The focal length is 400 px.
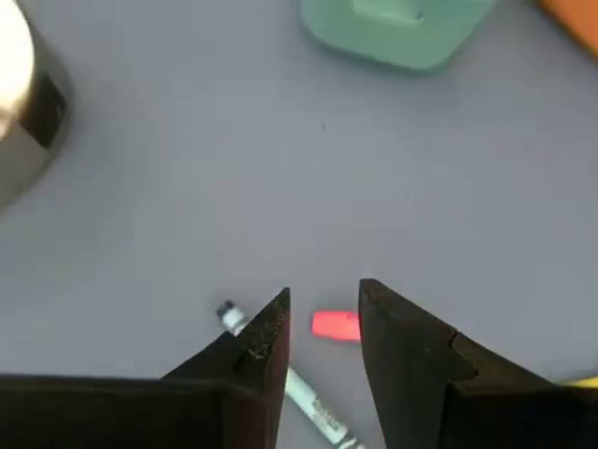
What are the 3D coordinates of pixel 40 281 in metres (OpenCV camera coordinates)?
(-0.115, 0.025, 0.172)

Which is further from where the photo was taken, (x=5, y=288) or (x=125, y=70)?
(x=125, y=70)

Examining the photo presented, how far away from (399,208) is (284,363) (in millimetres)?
136

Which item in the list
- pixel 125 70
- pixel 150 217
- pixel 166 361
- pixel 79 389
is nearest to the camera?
pixel 79 389

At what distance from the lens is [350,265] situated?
190mm

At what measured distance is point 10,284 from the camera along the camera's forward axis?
0.170m

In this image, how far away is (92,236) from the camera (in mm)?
182

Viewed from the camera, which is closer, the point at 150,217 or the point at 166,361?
the point at 166,361

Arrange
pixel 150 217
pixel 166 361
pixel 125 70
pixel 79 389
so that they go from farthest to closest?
pixel 125 70 > pixel 150 217 > pixel 166 361 > pixel 79 389

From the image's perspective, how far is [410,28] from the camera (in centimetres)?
19.7

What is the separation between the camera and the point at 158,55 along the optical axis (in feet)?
0.725

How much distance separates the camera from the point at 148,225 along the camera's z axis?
0.186 m

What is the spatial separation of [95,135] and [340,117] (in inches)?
5.03

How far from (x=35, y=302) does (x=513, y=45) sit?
0.294 meters

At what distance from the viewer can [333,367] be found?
17.3 centimetres

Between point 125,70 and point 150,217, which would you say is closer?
point 150,217

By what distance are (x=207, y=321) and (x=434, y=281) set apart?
0.106 meters

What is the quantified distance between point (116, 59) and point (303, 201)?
0.431 ft

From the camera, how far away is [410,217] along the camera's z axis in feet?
0.664

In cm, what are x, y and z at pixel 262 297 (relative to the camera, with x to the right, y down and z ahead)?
(-1.7, 3.3, 18.1)

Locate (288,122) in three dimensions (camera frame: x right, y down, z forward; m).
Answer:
(-0.006, -0.054, 0.214)

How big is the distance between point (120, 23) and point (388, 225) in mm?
188

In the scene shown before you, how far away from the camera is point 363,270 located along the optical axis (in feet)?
0.624
